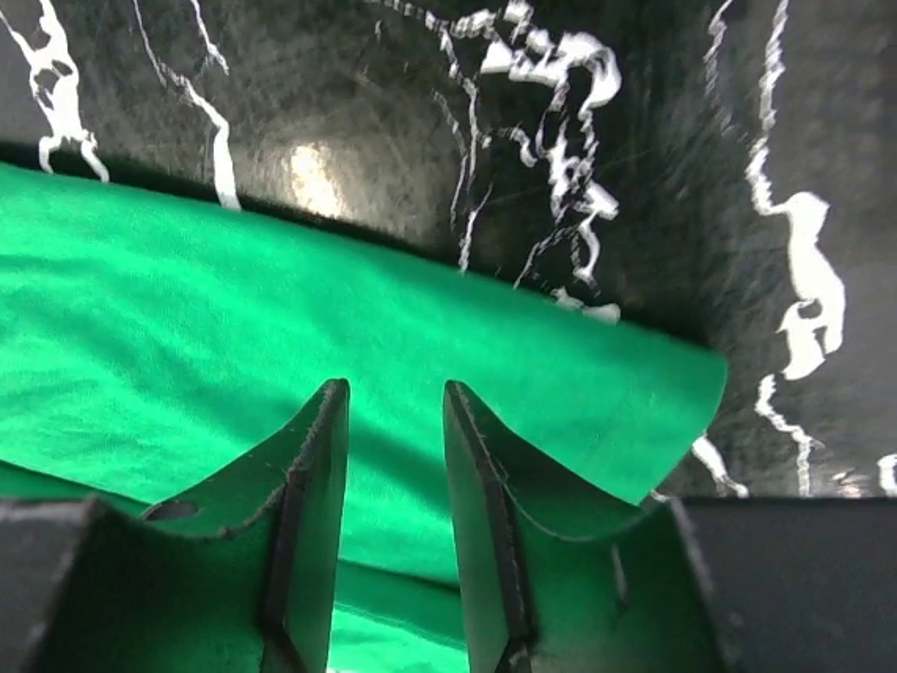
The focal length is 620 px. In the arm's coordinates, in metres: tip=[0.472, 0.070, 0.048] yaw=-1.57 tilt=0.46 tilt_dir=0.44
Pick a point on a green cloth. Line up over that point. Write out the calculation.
Green cloth: pixel (106, 338)
Where the gripper would land: (419, 328)
Error right in the image ~ -0.107 m
Error up in the image ~ -0.015 m
Image right, in the arm's axes = (cos(yaw), sin(yaw)) = (cos(-1.57), sin(-1.57)) = (0.001, -1.000)
Image up, in the arm's axes = (-sin(yaw), cos(yaw)) = (1.000, 0.001)
Move = error right * image right + error up * image up = -0.107 * (0.001, -1.000) + (-0.015) * (1.000, 0.001) = (-0.015, 0.107) m
Goal = tip + move = (0.472, 0.070) + (-0.015, 0.107) = (0.457, 0.177) m
Distance to move = sqrt((-0.015)**2 + 0.107**2) = 0.108 m
Lined up already (within 0.02 m)? 0.108 >= 0.02, so no
